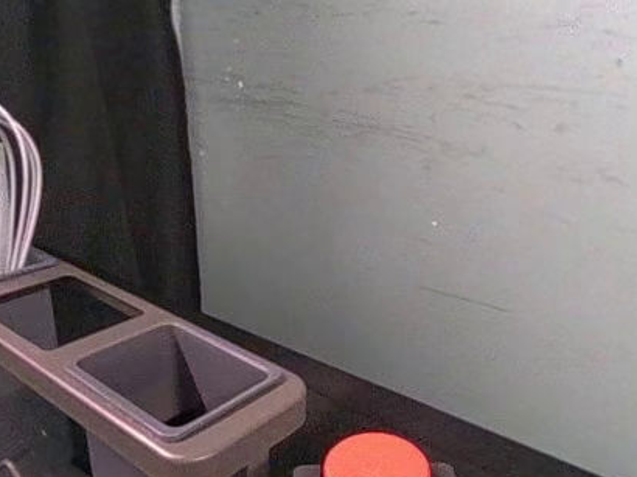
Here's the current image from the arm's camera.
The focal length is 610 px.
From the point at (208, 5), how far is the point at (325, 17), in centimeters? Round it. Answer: approx 20 centimeters
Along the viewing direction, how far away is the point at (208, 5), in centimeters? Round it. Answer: 89 centimeters, roughly.
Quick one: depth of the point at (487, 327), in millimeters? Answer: Approximately 781 millimeters.
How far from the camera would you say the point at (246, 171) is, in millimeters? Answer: That's 945 millimeters.
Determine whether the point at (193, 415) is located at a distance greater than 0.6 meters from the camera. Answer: nope
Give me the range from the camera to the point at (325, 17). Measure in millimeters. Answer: Somewhere near 781 millimeters.
